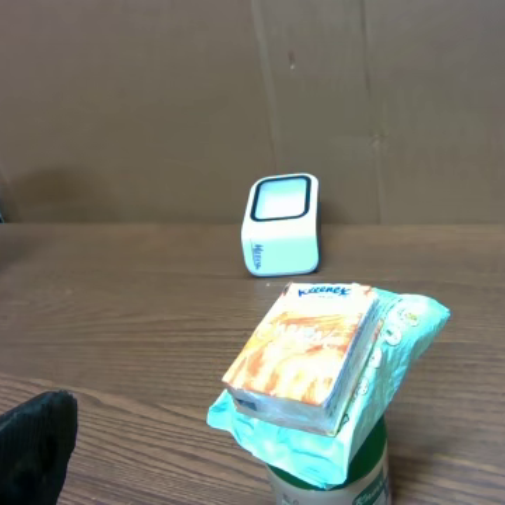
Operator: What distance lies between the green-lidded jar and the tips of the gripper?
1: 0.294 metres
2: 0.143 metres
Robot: 2
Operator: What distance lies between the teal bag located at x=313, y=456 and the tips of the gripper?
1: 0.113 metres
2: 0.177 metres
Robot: 1
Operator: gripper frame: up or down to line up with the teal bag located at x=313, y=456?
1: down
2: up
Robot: 1
